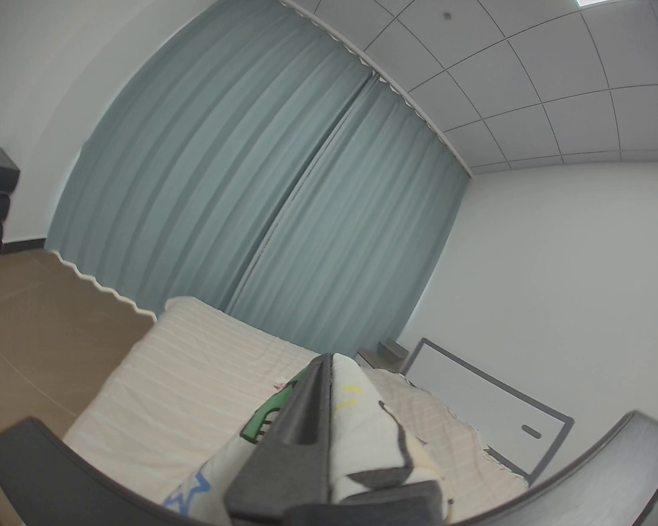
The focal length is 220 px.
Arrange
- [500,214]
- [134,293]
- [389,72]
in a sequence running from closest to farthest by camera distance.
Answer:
[134,293] → [389,72] → [500,214]

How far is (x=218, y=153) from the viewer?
4.423ft

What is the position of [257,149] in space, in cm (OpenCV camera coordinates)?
(-53.6, -83.2, 143.7)

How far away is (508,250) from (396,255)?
1.064 m

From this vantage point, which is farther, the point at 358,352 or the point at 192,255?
the point at 358,352

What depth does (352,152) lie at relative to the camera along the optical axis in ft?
5.628

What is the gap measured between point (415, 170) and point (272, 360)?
2.084 m

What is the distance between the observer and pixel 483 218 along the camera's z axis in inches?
78.36

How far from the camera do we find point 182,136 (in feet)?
4.008

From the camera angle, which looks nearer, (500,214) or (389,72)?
(389,72)

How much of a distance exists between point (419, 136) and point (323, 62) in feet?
3.981

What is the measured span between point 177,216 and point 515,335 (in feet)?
8.616

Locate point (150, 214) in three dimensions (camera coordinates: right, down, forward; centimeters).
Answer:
(-127.6, -31.9, 125.9)

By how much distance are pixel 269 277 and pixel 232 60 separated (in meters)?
1.769

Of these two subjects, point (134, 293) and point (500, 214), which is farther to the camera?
point (500, 214)

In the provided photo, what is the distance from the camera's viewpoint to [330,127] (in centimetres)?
160.9

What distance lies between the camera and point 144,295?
1.340 metres

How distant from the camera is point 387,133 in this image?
1.812m

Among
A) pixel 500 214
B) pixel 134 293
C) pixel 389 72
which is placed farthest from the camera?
pixel 500 214

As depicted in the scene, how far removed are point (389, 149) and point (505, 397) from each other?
2.248m

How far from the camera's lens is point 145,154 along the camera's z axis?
114.9 centimetres

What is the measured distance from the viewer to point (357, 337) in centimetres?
208.6

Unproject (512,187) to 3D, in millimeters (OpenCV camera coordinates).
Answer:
(1940, -760, 1777)
